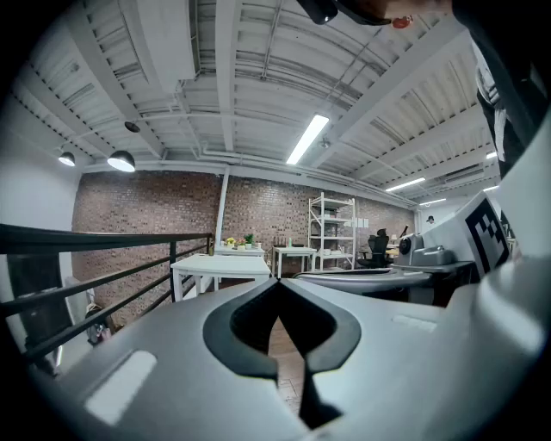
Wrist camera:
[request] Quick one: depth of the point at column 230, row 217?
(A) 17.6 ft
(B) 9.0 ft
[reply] B
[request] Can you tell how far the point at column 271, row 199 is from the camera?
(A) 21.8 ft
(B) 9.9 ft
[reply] B
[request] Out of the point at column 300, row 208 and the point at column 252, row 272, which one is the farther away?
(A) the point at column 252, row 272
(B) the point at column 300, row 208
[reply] B
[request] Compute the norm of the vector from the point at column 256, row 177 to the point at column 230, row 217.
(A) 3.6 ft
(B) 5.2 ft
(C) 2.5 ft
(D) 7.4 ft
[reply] A
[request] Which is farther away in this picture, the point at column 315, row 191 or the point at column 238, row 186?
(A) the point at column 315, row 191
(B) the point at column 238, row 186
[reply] A
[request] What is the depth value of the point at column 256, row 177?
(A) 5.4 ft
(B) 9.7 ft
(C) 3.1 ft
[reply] B
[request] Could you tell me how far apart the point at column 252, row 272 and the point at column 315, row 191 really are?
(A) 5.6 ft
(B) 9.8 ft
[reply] B
